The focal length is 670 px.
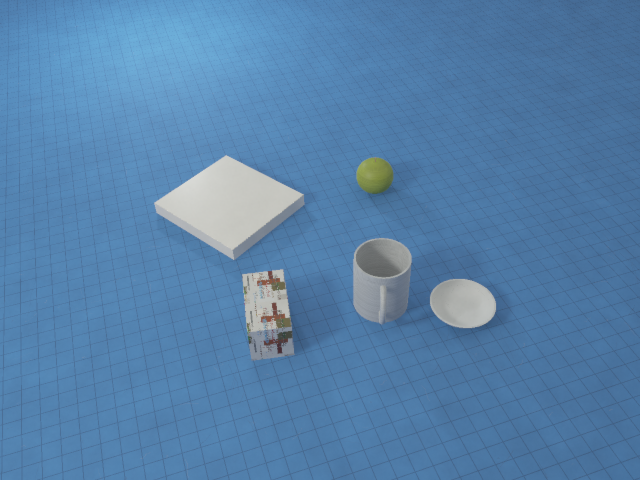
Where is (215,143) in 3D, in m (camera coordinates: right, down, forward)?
(-0.229, -0.212, 1.460)

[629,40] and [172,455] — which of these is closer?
[172,455]

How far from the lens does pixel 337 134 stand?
1.472 m

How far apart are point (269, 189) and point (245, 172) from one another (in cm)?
7.6

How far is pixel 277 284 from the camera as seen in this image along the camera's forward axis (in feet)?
3.443

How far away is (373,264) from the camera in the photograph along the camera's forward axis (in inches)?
43.63

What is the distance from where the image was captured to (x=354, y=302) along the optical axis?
1.097 m

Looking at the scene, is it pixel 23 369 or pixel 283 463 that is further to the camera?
pixel 23 369

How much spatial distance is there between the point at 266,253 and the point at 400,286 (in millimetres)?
284

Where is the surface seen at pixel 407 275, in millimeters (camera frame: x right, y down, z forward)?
(135, 55, 1031)

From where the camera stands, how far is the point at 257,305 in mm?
1019

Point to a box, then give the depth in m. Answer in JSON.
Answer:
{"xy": [267, 315], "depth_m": 1.003}

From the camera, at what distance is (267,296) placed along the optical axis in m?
1.031

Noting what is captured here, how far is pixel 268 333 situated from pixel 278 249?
0.251 metres

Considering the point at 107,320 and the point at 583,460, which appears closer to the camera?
the point at 583,460

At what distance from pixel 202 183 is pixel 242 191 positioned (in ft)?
0.283

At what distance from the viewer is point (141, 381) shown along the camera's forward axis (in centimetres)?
100.8

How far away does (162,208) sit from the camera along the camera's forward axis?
126.5cm
